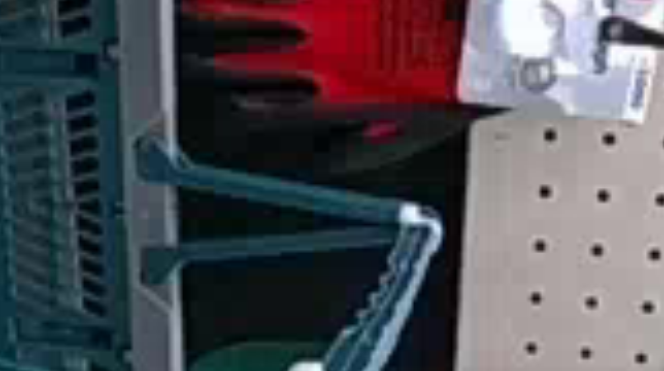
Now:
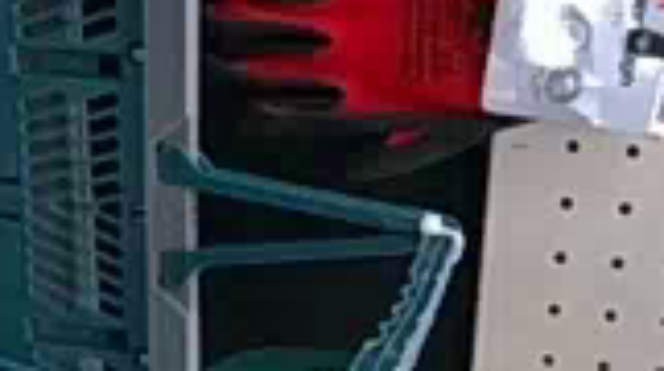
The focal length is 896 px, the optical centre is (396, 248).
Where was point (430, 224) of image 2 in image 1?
[408, 215]
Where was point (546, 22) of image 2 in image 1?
[519, 12]
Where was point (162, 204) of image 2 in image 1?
[142, 200]
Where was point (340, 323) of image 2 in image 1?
[323, 319]
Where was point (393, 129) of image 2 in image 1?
[370, 122]
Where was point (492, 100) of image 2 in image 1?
[468, 91]
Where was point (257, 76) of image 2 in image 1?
[233, 71]
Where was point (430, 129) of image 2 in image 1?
[407, 121]
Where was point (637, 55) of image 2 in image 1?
[610, 43]
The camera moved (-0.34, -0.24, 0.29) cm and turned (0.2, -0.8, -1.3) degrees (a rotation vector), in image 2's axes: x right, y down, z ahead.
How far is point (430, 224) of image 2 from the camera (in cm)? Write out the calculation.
Match in image 1: (408, 215)
Lens distortion: small
With the camera's turn undone = (408, 215) rotated by (-0.2, 0.8, 1.3) degrees = (421, 219)
Disparity in x = 421 − 430 = -9 px, too small to triangulate
Depth by eye ≈ 33.9 cm
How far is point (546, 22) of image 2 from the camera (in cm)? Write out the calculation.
Match in image 1: (519, 12)
Lens distortion: small
With the camera's turn undone = (519, 12) rotated by (-0.2, 0.8, 1.3) degrees = (537, 18)
Disparity in x = 537 − 546 = -9 px, too small to triangulate
Depth by eye ≈ 37.3 cm
